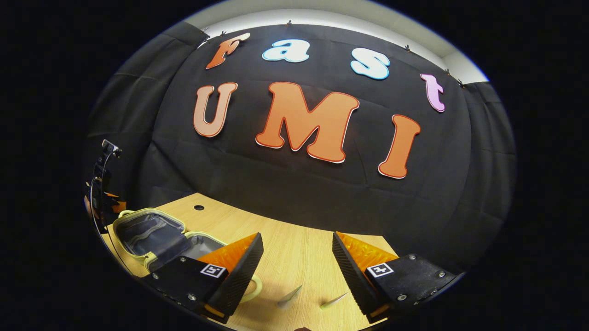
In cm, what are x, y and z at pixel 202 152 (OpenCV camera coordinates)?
(-48.0, -10.0, 64.1)

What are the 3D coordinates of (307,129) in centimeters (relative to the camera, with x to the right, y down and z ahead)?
(3.8, -17.5, 54.8)

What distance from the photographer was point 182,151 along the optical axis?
25.80 inches

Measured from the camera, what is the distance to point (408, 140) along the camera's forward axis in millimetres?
501

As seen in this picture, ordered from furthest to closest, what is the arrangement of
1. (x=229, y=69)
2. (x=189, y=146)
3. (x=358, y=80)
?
1. (x=189, y=146)
2. (x=229, y=69)
3. (x=358, y=80)

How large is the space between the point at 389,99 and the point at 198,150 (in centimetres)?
95.5

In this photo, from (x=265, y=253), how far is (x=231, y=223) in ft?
0.720

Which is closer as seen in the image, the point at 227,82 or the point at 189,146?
the point at 227,82

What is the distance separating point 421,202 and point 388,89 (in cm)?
64.0

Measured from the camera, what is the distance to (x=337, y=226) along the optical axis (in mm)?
638

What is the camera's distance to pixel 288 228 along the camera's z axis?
62.6 cm

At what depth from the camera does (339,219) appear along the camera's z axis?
62.6 centimetres

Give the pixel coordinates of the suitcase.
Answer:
[152, 232]

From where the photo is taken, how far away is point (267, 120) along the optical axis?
564 mm

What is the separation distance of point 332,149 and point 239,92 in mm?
505

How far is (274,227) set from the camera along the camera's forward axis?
61.3cm

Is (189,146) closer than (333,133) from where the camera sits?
No

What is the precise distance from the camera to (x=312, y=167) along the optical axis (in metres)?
0.583
